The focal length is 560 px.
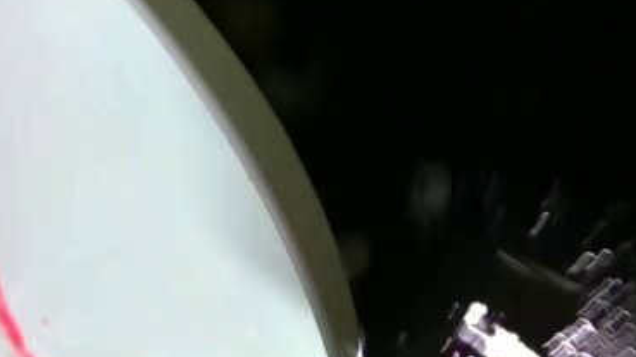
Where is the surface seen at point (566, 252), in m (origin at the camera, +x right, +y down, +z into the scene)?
(0.055, 0.017, 0.121)

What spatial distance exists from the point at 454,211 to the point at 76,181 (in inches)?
3.33

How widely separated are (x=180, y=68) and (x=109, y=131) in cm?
2.4

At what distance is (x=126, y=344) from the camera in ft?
0.432

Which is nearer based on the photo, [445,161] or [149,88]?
[149,88]

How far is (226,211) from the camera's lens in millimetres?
107

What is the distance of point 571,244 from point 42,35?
0.382 ft

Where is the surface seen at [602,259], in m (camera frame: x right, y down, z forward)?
(0.062, 0.018, 0.118)

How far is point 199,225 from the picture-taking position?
0.365 feet

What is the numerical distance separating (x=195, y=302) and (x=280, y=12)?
72mm

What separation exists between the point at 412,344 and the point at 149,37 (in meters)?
0.098

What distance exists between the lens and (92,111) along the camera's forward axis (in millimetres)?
111

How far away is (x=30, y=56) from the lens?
0.112 metres

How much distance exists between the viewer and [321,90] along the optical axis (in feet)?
0.457

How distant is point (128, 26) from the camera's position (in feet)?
0.326

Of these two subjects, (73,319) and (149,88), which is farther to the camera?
(73,319)

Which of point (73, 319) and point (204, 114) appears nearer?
point (204, 114)

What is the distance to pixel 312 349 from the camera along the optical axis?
107mm

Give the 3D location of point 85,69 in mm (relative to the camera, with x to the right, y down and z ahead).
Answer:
(-44, -20, 107)

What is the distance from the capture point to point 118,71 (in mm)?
104

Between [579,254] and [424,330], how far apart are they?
43mm
